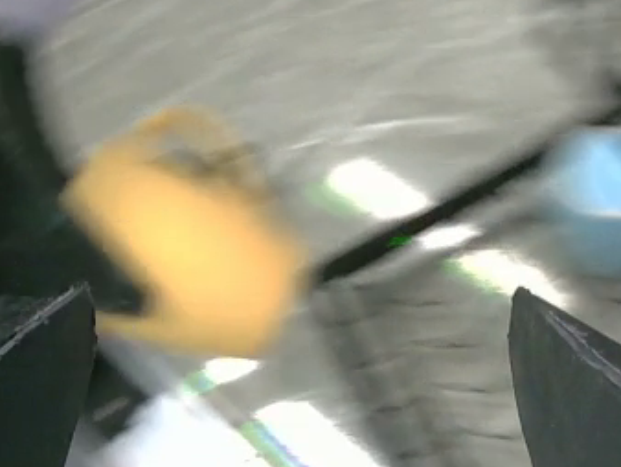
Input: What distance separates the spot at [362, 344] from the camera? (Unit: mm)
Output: Roughly 561 mm.
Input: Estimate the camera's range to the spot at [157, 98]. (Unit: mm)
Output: Roughly 705 mm.
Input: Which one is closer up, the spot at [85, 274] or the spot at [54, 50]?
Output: The spot at [85, 274].
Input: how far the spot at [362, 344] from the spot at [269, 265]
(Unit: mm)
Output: Roughly 268 mm.
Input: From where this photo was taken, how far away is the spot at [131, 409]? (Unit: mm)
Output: Roughly 616 mm.
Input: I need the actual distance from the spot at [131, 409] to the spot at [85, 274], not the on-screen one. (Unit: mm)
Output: Roughly 364 mm.
